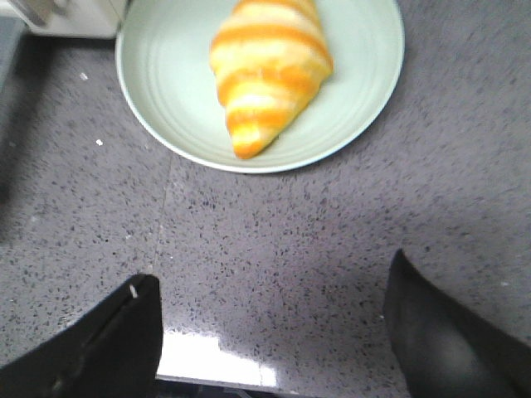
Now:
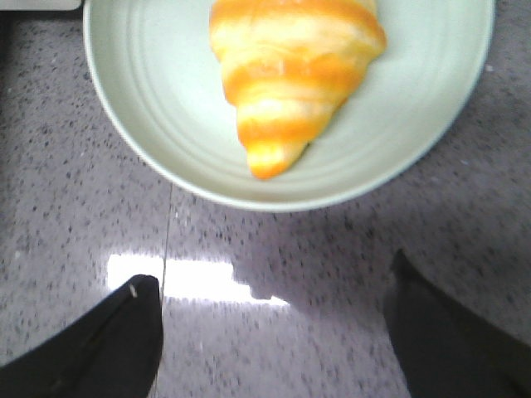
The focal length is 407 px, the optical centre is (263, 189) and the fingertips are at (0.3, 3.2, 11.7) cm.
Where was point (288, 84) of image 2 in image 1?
[264, 85]
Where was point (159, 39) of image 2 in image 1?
[170, 63]
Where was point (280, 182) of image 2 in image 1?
[255, 161]
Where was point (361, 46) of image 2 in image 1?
[315, 63]
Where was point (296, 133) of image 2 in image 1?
[269, 120]
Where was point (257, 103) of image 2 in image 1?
[242, 97]
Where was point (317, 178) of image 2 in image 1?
[283, 157]
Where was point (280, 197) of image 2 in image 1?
[256, 166]
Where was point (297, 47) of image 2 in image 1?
[271, 60]
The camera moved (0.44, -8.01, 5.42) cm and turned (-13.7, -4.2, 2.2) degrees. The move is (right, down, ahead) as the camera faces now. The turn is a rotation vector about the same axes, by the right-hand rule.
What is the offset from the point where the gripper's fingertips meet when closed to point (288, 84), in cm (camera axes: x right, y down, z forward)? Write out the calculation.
Match in image 1: (264, 85)
Lens distortion: small
With the camera's turn undone = (264, 85) rotated by (13.7, 4.2, -2.2) degrees = (289, -29)
Parallax in y = -29 − 84 = -113 px
Pixels from centre = -29 − 189 = -218 px
Depth = (focal length × move down − pixels from centre × move ahead) ÷ parallax = (407 × (-8.01) − (-218) × 5.42) ÷ (-113) = (-3260.07 − (-1181.56)) ÷ (-113) = -2078.51 ÷ (-113) = 18.4 cm
Right of the camera = (x − centre x) × depth ÷ focal length = (288 − 263) × 18.4 ÷ 407 = 1.1 cm
Down from the camera = (y − centre y) × depth ÷ focal length = (84 − 189) × 18.4 ÷ 407 = -4.7 cm
Offset = (right, down, depth) − fingertips = (1.1, -4.7, 18.4) − (0.3, 3.2, 11.7) = (0.8, -7.9, 6.7) cm
Between the fingers? no
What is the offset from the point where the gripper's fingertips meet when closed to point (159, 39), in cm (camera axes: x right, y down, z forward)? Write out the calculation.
Match in image 1: (170, 63)
Lens distortion: small
With the camera's turn undone = (170, 63) rotated by (13.7, 4.2, -2.2) degrees = (185, -48)
Parallax in y = -48 − 39 = -87 px
Pixels from centre = -48 − 189 = -237 px
Depth = (focal length × move down − pixels from centre × move ahead) ÷ parallax = (407 × (-8.01) − (-237) × 5.42) ÷ (-87) = (-3260.07 − (-1284.54)) ÷ (-87) = -1975.53 ÷ (-87) = 22.7 cm
Right of the camera ≈ -5.7 cm
Down from the camera ≈ -8.3 cm
Offset = (right, down, depth) − fingertips = (-5.7, -8.3, 22.7) − (0.3, 3.2, 11.7) = (-6.0, -11.5, 11.0) cm
Between the fingers? no
